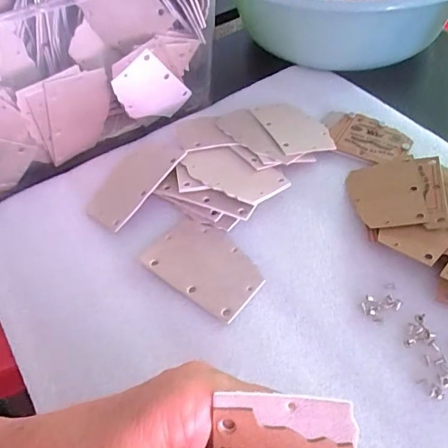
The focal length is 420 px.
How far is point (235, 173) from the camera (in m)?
0.339
